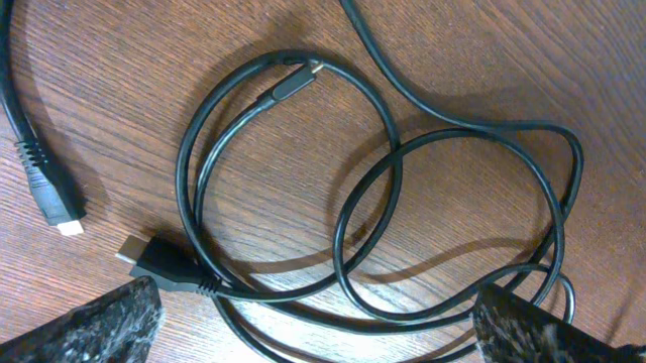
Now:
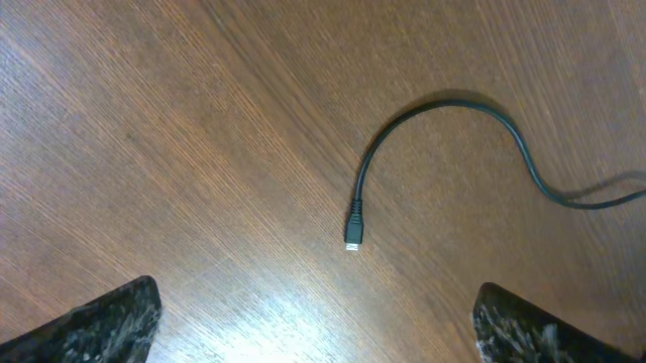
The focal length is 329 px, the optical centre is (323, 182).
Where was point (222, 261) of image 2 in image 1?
out of view
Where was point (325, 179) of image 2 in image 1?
out of view
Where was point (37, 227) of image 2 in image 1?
out of view
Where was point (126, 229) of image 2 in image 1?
out of view
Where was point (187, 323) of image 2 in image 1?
out of view
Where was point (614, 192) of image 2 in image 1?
out of view
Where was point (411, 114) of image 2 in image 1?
out of view
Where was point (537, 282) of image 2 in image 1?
[479, 178]
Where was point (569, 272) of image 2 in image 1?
[531, 145]
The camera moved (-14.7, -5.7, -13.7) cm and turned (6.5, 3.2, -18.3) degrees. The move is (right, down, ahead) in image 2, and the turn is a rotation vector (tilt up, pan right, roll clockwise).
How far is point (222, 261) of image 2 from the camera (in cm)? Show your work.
Match in image 1: out of view, so can't triangulate
Depth by eye ≈ 26.9 cm
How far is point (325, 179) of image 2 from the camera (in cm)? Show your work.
Match in image 1: out of view, so can't triangulate
Depth by eye ≈ 26.6 cm
